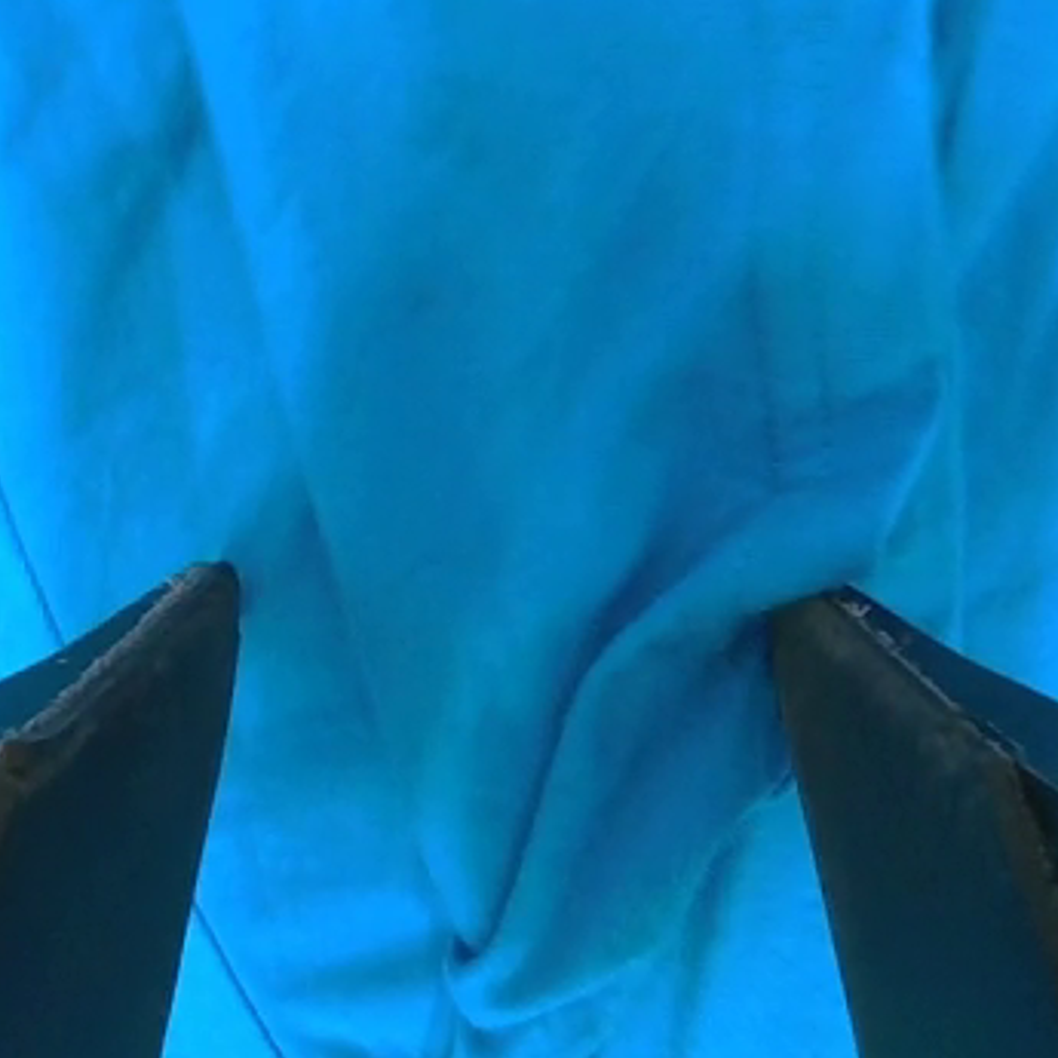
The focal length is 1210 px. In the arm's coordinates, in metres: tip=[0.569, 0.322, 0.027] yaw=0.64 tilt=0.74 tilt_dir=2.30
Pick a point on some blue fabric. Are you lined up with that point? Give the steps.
Blue fabric: at (559, 179)
Spot straight below the gripper: (500, 595)
Gap right in the picture ≈ 0.008 m
Gap up in the picture ≈ 0.050 m
Picture right, in the arm's axes = (cos(yaw), sin(yaw)) = (cos(0.64), sin(0.64)) = (0.802, 0.597)
Picture up, in the arm's axes = (-sin(yaw), cos(yaw)) = (-0.597, 0.802)
Move = gap right × picture right + gap up × picture up = 0.008 × (0.802, 0.597) + 0.050 × (-0.597, 0.802) = (-0.023, 0.045) m
Target = tip + move = (0.569, 0.322) + (-0.023, 0.045) = (0.546, 0.367) m
Distance to move = √((-0.023)² + 0.045²) = 0.051 m
Lined up (within 0.02 m)? 0.051 ≥ 0.02, so no
